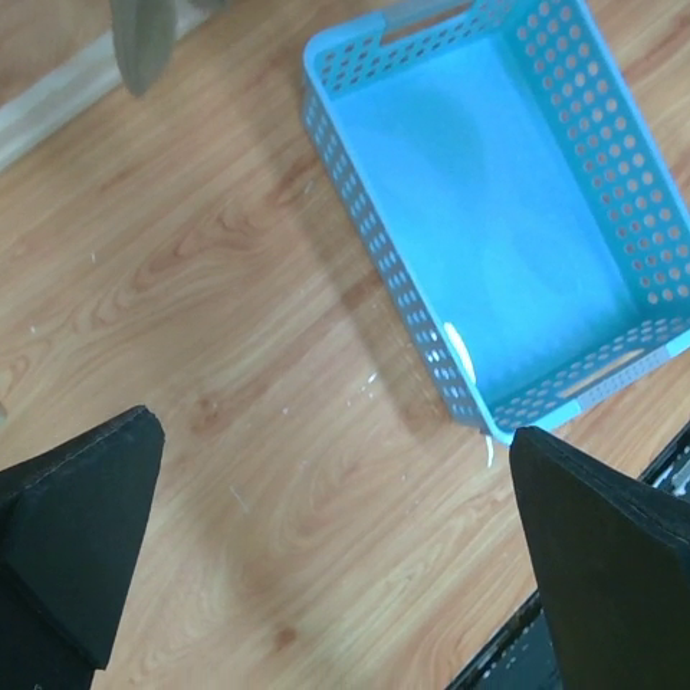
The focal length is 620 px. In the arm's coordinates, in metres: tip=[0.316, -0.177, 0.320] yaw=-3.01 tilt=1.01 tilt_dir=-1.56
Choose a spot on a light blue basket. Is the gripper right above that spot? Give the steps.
Light blue basket: pixel (485, 143)
Spot straight below the gripper: (254, 428)
Error right in the image: about 0.177 m
Error up in the image: about 0.233 m
Image right, in the arm's axes = (cos(yaw), sin(yaw)) = (cos(-3.01), sin(-3.01)) = (-0.991, -0.131)
Image up, in the arm's axes = (-sin(yaw), cos(yaw)) = (0.131, -0.991)
Move = error right * image right + error up * image up = 0.177 * (-0.991, -0.131) + 0.233 * (0.131, -0.991) = (-0.145, -0.254) m
Target = tip + move = (0.316, -0.177) + (-0.145, -0.254) = (0.171, -0.431) m
Length of the move = sqrt((-0.145)^2 + (-0.254)^2) = 0.292 m
Lined up (within 0.02 m)? 0.292 >= 0.02, so no
